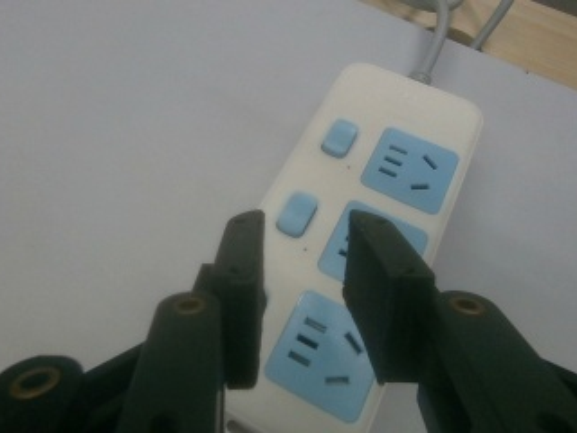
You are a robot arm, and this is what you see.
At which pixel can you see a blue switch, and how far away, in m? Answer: (294, 215), 0.160 meters
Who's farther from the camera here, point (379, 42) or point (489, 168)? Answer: point (379, 42)
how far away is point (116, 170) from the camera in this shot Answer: 0.200 meters
